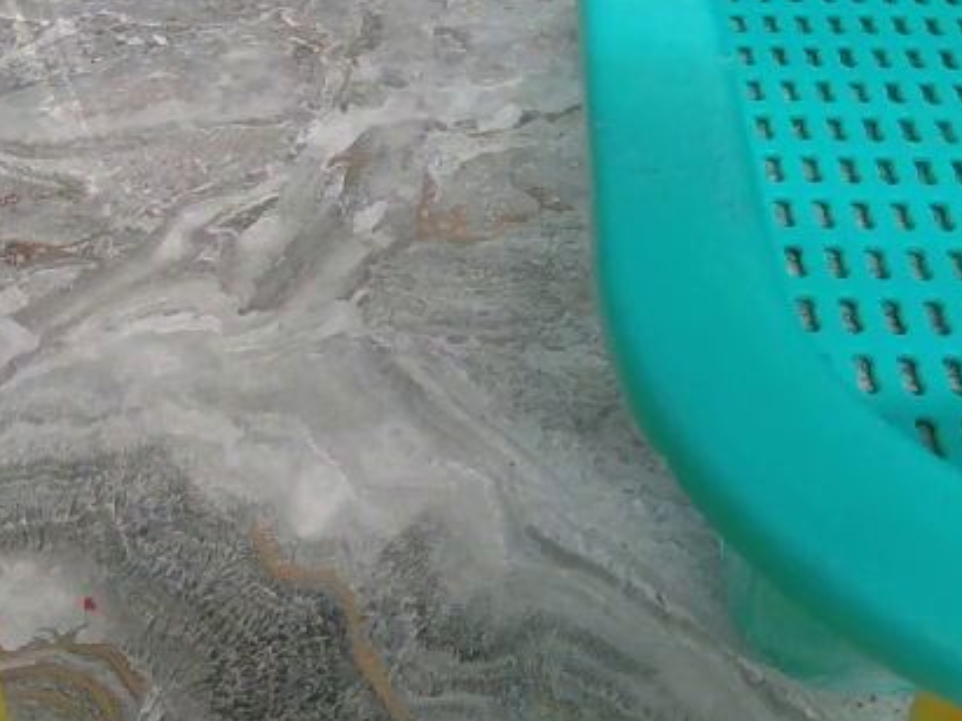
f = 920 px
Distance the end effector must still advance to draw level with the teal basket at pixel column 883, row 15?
about 20.7 centimeters
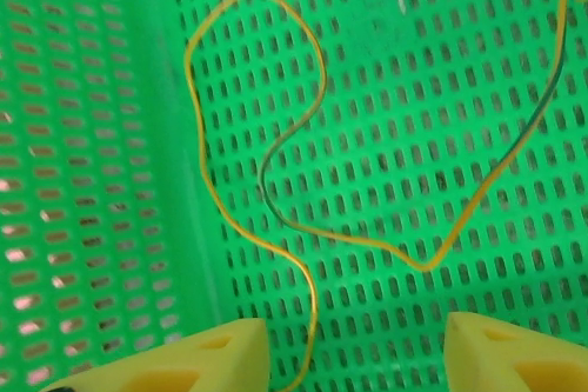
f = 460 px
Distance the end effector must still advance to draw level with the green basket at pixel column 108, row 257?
about 6.1 centimeters
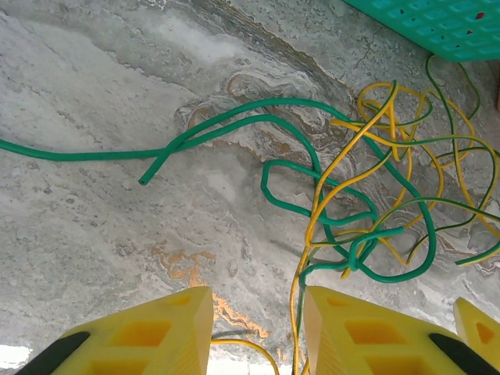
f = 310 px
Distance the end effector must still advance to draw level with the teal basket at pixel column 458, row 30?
about 10.2 centimeters
